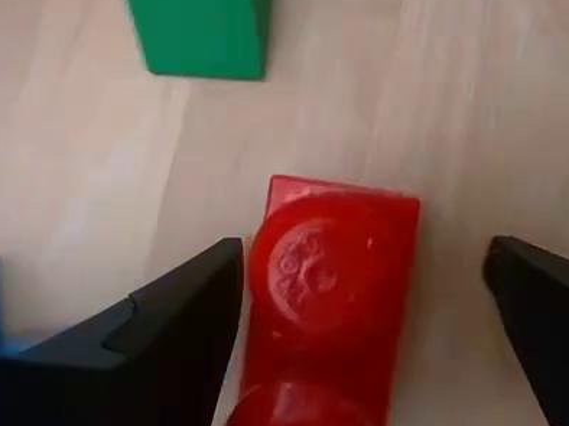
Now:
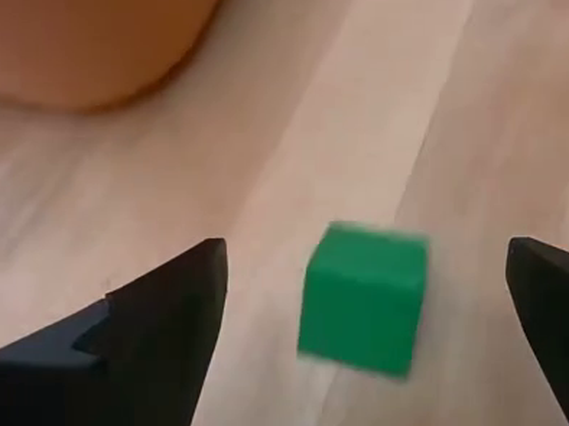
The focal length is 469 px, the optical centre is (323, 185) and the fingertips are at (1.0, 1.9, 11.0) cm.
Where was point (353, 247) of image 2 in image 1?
out of view
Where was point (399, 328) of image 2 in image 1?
[236, 10]
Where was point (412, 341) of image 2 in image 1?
[265, 28]
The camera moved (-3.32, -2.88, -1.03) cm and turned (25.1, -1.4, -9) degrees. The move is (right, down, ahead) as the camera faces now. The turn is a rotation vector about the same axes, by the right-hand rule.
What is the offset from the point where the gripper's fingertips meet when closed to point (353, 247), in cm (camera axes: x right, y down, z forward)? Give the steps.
In image 1: out of view, so can't triangulate
Depth ≈ 13.3 cm
Right of the camera = (x − centre x) × depth ÷ focal length = (353 − 323) × 13.3 ÷ 469 = 0.9 cm
Down from the camera = (y − centre y) × depth ÷ focal length = (247 − 185) × 13.3 ÷ 469 = 1.8 cm
Offset = (right, down, depth) − fingertips = (0.9, 1.8, 13.3) − (1.0, 1.9, 11.0) = (-0.1, -0.1, 2.3) cm
Would closing now pinch that exact spot? no
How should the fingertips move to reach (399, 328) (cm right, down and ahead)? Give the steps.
In image 1: (236, 10)
Lens distortion: small
Corrected for the turn = (236, 10) rotated by (-25.1, 1.4, 9) degrees = (264, 213)
Disparity in x = 264 − 399 = -135 px
Pixels from centre = 264 − 323 = -59 px
Depth = (focal length × move right − pixels from centre × move ahead) ÷ disparity = (469 × (-3.32) − (-59) × (-1.03)) ÷ (-135) = (-1557.08 − 60.77) ÷ (-135) = -1617.85 ÷ (-135) = 12.0 cm
Right of the camera = (x − centre x) × depth ÷ focal length = (399 − 323) × 12.0 ÷ 469 = 1.9 cm
Down from the camera = (y − centre y) × depth ÷ focal length = (328 − 185) × 12.0 ÷ 469 = 3.7 cm
Offset = (right, down, depth) − fingertips = (1.9, 3.7, 12.0) − (1.0, 1.9, 11.0) = (0.9, 1.8, 1.0) cm
Would closing now pinch that exact spot? no
